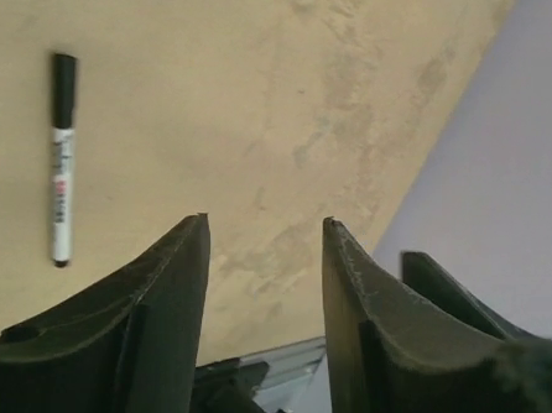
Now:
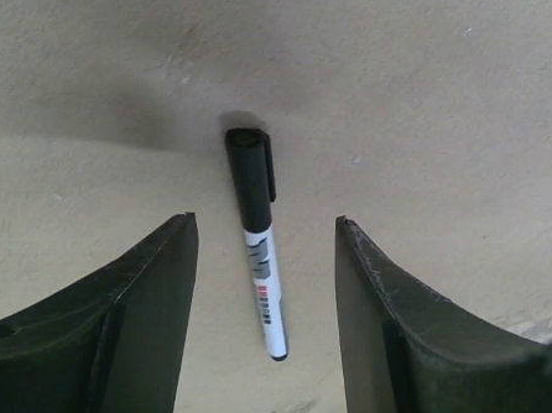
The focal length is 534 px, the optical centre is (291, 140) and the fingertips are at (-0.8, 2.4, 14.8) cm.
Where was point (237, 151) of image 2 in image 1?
[62, 59]
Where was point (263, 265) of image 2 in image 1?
[62, 160]
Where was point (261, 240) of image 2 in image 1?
[65, 137]
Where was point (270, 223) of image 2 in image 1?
[72, 122]
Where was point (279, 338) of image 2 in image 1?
[66, 239]
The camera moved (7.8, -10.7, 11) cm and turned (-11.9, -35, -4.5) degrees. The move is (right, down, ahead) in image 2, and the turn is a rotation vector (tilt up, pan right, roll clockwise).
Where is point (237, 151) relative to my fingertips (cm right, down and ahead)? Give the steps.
Match in image 1: (62, 59)
Lens distortion: small
With the camera's turn undone = (62, 59) rotated by (11.9, 35, 4.5) degrees = (412, -59)
Parallax in y = -59 - 151 = -210 px
Pixels from centre = -59 - 140 = -199 px
Depth = (focal length × move down - pixels from centre × move ahead) / parallax = (534 × (-10.7) - (-199) × 11) / (-210) = (-5713.8 - (-2189)) / (-210) = -3524.8 / (-210) = 16.8 cm
Right of the camera = (x - centre x) × depth / focal length = (237 - 291) × 16.8 / 534 = -1.7 cm
Down from the camera = (y - centre y) × depth / focal length = (151 - 140) × 16.8 / 534 = 0.3 cm
Offset = (right, down, depth) - fingertips = (-1.7, 0.3, 16.8) - (-0.8, 2.4, 14.8) = (-0.9, -2.1, 2.0) cm
Would the fingertips close on that exact spot? no
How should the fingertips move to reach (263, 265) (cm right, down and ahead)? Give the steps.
Match in image 1: (62, 160)
Lens distortion: small
With the camera's turn undone = (62, 160) rotated by (11.9, 35, 4.5) degrees = (406, 43)
Parallax in y = 43 - 265 = -222 px
Pixels from centre = 43 - 140 = -97 px
Depth = (focal length × move down - pixels from centre × move ahead) / parallax = (534 × (-10.7) - (-97) × 11) / (-222) = (-5713.8 - (-1067)) / (-222) = -4646.8 / (-222) = 20.9 cm
Right of the camera = (x - centre x) × depth / focal length = (263 - 291) × 20.9 / 534 = -1.1 cm
Down from the camera = (y - centre y) × depth / focal length = (265 - 140) × 20.9 / 534 = 4.9 cm
Offset = (right, down, depth) - fingertips = (-1.1, 4.9, 20.9) - (-0.8, 2.4, 14.8) = (-0.3, 2.5, 6.1) cm
Would the fingertips close on that exact spot? no
